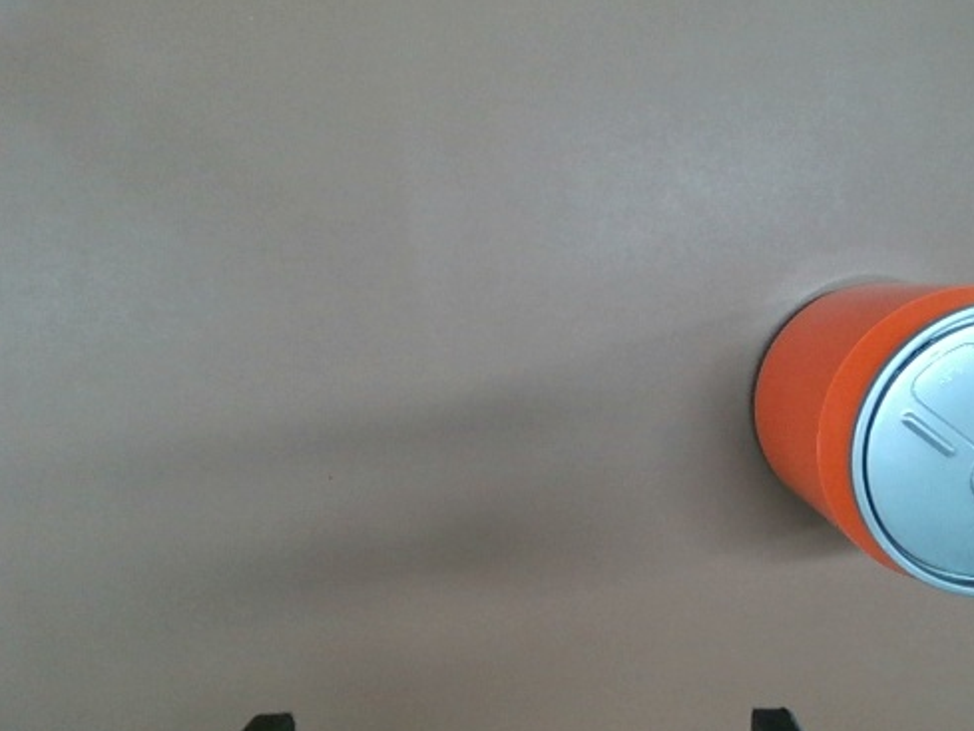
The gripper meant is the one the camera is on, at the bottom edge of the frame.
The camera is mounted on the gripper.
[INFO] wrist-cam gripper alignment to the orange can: 0.22 metres to the right; 0.04 metres up.
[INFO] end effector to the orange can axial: 0.25 metres.
